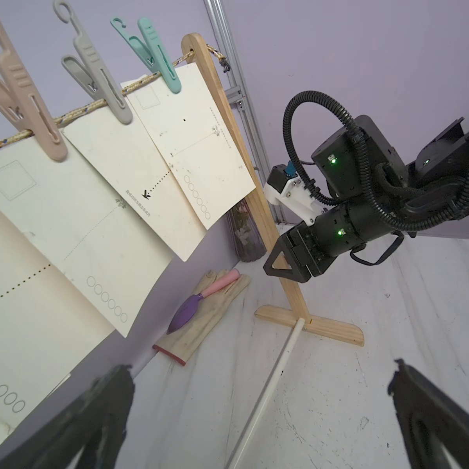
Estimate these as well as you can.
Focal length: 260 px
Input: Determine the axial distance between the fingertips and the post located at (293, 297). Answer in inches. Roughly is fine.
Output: 12in
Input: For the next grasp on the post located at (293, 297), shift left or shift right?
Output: right
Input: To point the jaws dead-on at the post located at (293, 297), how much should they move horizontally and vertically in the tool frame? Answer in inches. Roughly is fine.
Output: 2in to the right; 9in down
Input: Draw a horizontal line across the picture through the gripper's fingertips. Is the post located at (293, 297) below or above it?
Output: above
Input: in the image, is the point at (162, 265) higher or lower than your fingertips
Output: higher
